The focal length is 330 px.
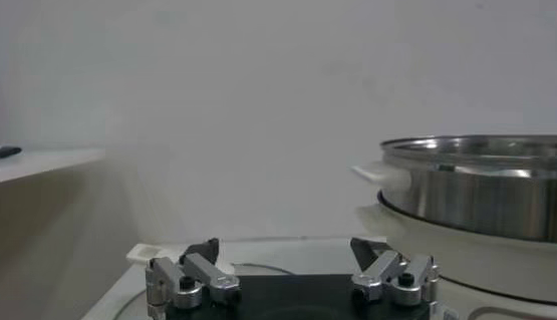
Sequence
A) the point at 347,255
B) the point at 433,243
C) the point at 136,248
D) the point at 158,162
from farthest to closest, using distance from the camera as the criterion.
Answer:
the point at 158,162 → the point at 347,255 → the point at 136,248 → the point at 433,243

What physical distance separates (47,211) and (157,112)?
0.332m

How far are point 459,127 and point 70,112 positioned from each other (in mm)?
803

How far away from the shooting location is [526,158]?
281mm

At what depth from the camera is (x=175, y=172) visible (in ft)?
2.272

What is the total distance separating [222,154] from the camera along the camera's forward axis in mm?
688

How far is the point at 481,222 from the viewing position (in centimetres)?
30.6

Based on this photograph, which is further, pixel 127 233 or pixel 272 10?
pixel 127 233

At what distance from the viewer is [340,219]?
714 mm

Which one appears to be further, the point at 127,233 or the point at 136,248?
the point at 127,233

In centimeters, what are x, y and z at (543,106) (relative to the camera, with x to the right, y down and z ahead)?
(53.6, -10.7, 67.9)

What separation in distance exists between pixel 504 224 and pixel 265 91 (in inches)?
18.85

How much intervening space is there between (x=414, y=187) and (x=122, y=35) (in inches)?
24.03

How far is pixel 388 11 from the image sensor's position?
25.48 inches

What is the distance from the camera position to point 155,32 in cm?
64.9

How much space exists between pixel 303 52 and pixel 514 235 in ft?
1.593

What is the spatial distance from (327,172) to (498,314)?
0.414 metres

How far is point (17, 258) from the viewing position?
715 millimetres

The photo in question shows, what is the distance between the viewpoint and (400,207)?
37.2 centimetres

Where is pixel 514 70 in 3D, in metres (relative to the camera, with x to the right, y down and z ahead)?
(0.469, -0.177, 0.667)

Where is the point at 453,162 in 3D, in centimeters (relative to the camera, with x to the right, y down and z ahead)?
(16.4, 0.2, 31.4)

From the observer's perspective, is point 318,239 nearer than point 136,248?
No

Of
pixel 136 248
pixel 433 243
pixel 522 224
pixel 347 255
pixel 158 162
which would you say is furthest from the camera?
pixel 158 162
